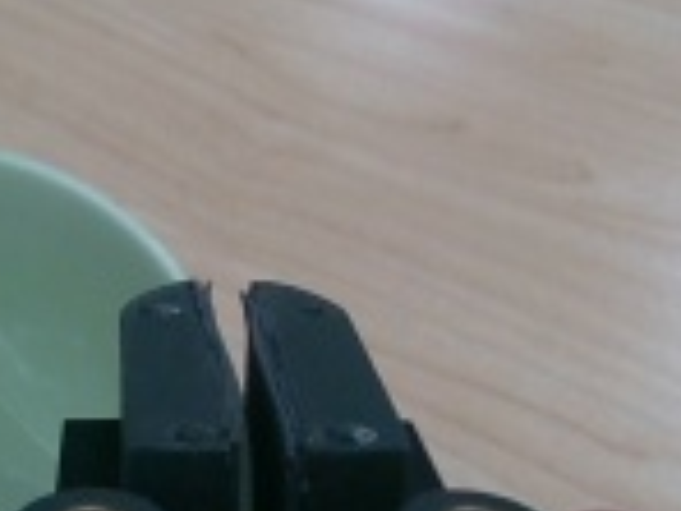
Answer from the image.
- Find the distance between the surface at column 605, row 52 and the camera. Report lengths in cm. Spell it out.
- thirty-eight centimetres
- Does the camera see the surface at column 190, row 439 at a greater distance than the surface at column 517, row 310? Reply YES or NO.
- NO
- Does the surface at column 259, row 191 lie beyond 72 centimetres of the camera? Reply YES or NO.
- NO
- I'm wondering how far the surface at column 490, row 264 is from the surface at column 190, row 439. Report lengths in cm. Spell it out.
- twenty-two centimetres
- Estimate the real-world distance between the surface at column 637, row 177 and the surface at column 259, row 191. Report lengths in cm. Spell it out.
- eleven centimetres
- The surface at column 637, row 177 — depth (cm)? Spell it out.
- thirty-three centimetres
